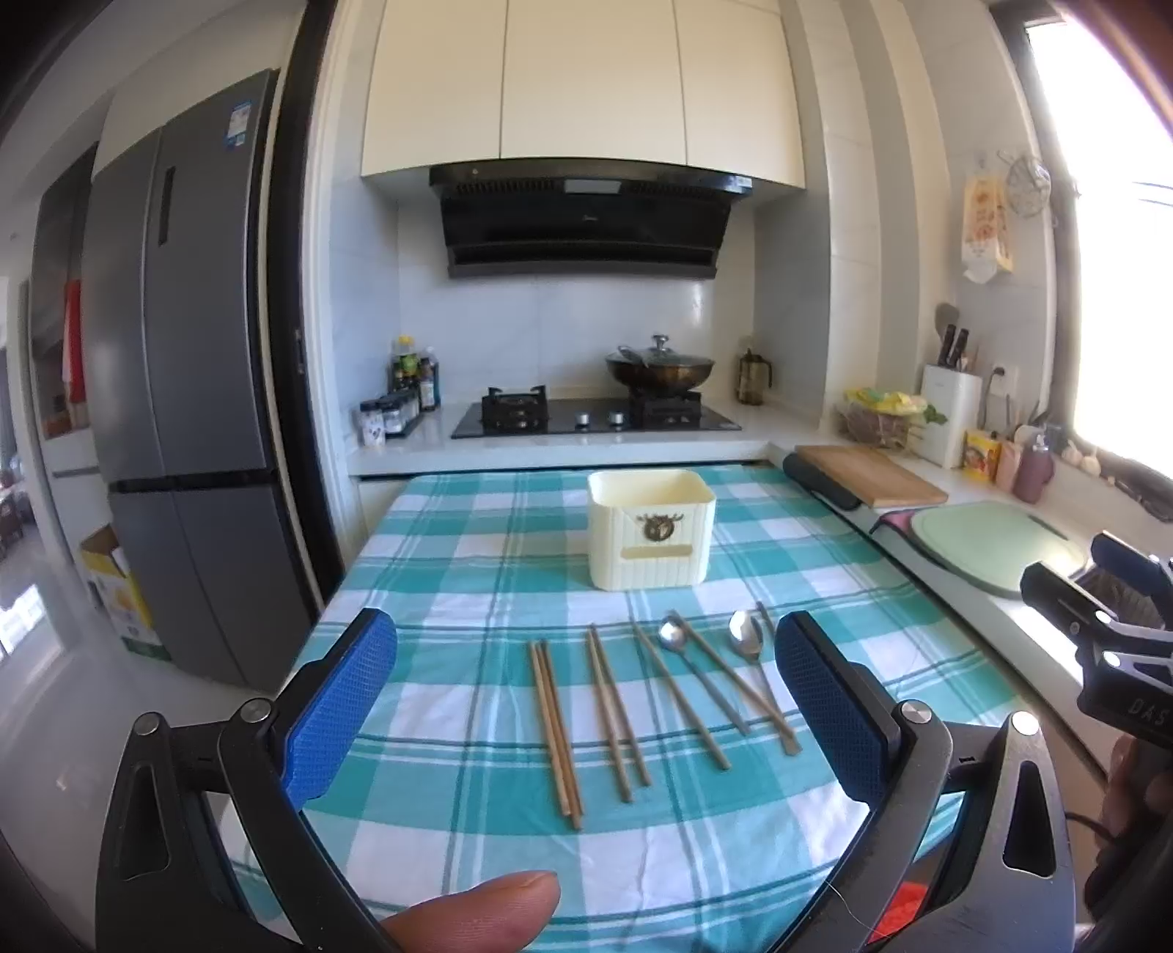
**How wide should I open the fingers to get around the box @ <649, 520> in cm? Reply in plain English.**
Probably around 16.1 cm.

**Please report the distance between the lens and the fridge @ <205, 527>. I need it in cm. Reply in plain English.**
The depth is 92.5 cm.

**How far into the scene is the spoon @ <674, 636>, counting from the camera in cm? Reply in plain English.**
Estimated at 48.3 cm.

